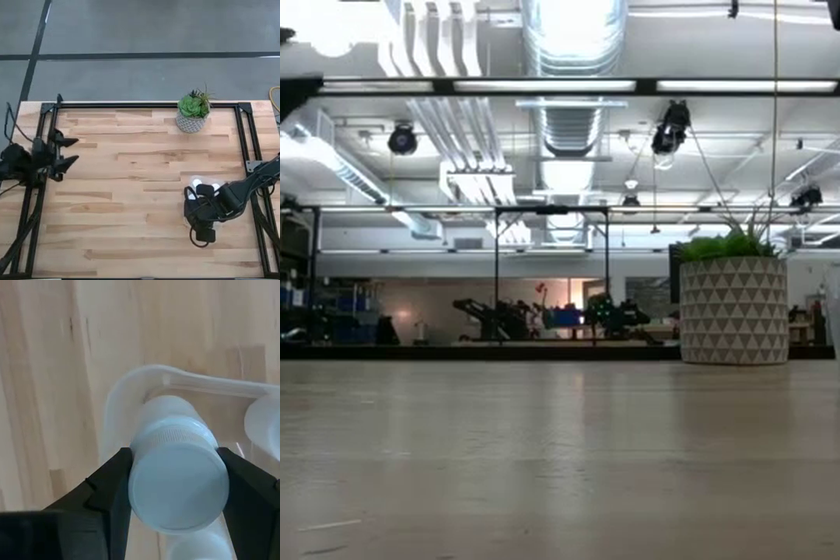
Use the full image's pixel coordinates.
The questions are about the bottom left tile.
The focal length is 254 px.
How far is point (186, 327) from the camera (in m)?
0.182
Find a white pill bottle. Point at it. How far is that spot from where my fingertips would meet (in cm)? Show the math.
Where the fingertips would meet: pixel (180, 461), depth ~ 10.9 cm
White pill bottle: pixel (168, 435), depth ~ 8.8 cm
Forward = object depth - fingertip depth = 8.8 - 10.9 = -2.1 cm
Right of the fingertips ~ -0.6 cm
Down from the fingertips ~ -1.2 cm
Straight-line distance = sqrt(forward**2 + right**2 + down**2) = sqrt((-2.1)**2 + (-0.6)**2 + (-1.2)**2) = 2.5 cm
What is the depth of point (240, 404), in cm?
19.0
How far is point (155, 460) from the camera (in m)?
0.082
